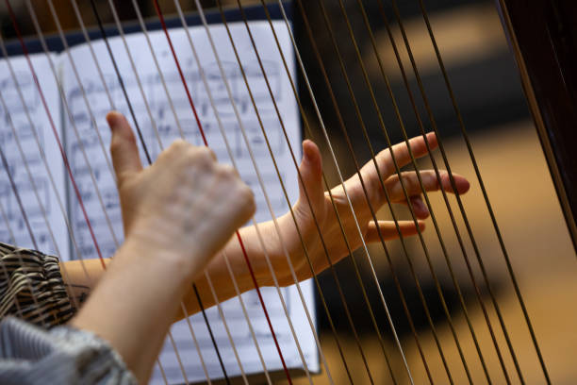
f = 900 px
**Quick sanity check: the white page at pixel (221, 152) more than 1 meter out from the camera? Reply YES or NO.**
NO

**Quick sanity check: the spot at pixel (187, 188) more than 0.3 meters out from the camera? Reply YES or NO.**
YES

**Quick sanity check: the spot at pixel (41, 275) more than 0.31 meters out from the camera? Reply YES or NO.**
YES

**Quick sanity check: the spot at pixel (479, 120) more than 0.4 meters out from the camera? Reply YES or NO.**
YES

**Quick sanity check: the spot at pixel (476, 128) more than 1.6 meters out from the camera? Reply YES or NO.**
NO

